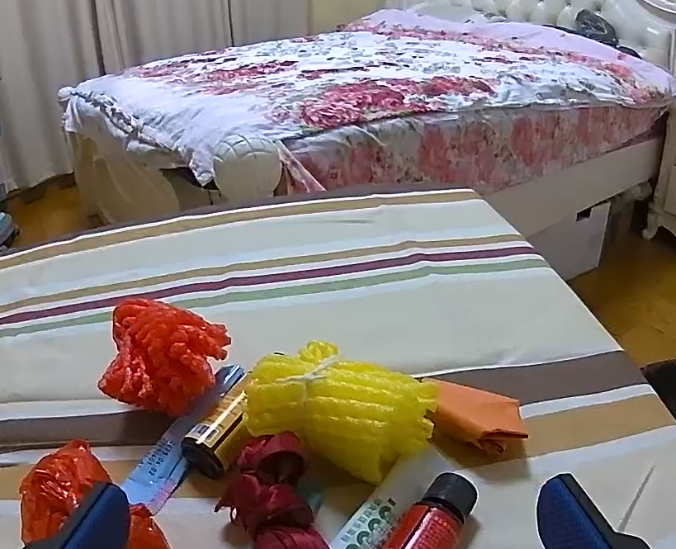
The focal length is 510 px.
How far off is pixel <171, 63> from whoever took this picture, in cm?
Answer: The depth of pixel <171, 63> is 171.2 cm.
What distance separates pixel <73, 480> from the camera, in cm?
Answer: Measured from the camera, pixel <73, 480> is 16.3 cm away.
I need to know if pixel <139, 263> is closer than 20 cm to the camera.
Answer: Nope.
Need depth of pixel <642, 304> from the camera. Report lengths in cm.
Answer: The distance from the camera to pixel <642, 304> is 137.3 cm.
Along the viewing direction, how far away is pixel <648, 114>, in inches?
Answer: From the lens, pixel <648, 114> is about 54.5 in away.
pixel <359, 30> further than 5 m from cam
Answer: Nope.
